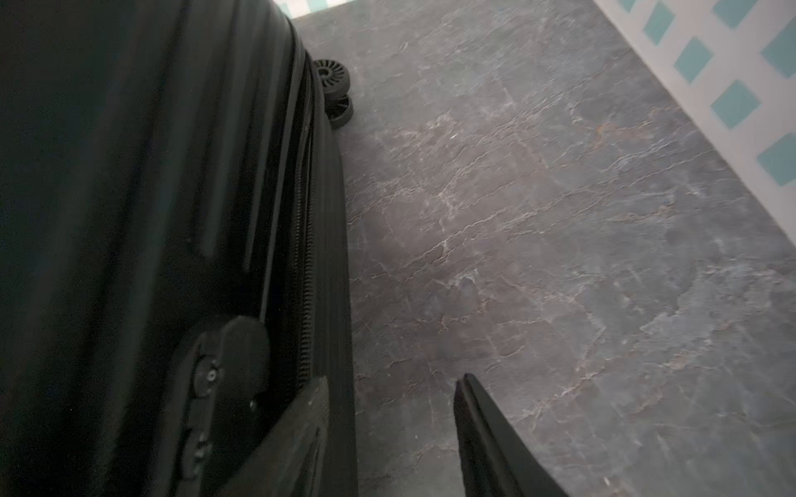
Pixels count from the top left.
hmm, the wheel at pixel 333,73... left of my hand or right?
Left.
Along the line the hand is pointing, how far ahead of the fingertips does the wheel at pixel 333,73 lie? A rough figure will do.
0.30 metres.
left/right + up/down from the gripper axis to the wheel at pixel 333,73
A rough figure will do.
0.07 metres to the left and 0.11 metres up.
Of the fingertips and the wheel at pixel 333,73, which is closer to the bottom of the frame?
The fingertips.
